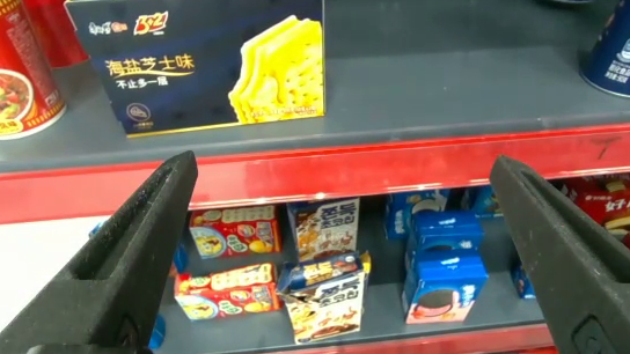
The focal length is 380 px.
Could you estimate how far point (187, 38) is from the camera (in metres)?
0.25

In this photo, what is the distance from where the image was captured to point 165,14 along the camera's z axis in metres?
0.24

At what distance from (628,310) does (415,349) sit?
0.59 metres

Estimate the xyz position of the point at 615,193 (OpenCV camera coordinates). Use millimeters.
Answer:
(506, 28, 627)

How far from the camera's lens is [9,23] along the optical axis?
263 millimetres

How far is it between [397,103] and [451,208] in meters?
0.42

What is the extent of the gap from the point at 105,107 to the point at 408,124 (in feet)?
0.85

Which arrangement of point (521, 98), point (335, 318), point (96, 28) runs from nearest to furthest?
point (96, 28), point (521, 98), point (335, 318)

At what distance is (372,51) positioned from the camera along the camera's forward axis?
383 mm

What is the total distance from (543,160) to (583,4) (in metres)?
0.28

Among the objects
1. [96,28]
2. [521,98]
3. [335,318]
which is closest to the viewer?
[96,28]

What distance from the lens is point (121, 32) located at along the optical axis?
243 mm

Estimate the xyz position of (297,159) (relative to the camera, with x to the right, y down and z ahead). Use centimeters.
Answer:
(-1.3, -1.4, 29.0)

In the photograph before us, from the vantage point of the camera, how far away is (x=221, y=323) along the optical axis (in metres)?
0.60

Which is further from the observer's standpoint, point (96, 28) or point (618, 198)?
point (618, 198)

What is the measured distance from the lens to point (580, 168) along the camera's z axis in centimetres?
31.2

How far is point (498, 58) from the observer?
368 mm

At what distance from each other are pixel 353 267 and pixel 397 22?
0.30 m

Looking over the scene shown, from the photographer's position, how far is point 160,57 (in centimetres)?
25.6

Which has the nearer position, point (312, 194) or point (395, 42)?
point (312, 194)

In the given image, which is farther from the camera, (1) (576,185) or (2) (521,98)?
(1) (576,185)

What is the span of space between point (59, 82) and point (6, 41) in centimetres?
9.5

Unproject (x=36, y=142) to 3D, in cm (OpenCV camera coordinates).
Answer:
(-22.3, -2.7, 30.0)
